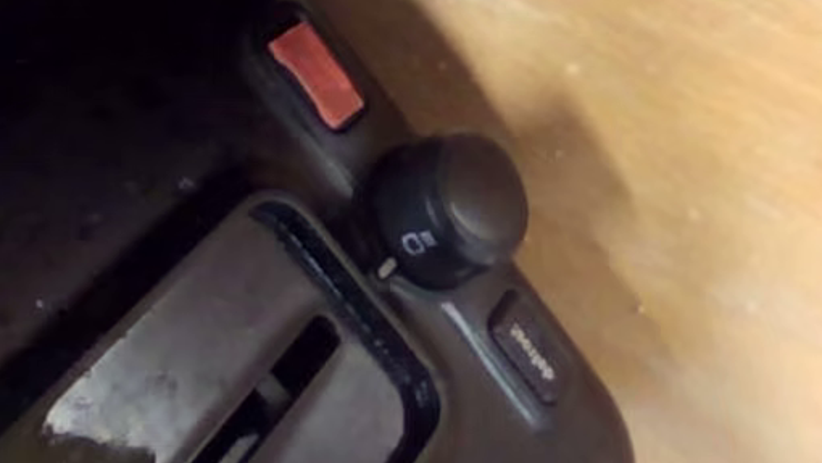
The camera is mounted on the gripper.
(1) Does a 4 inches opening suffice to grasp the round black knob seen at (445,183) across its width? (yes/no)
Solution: yes
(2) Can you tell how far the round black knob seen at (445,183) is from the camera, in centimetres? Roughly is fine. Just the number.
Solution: 28
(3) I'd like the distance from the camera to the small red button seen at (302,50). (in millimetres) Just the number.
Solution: 289
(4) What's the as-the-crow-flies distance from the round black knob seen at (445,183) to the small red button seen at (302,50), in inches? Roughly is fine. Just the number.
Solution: 2
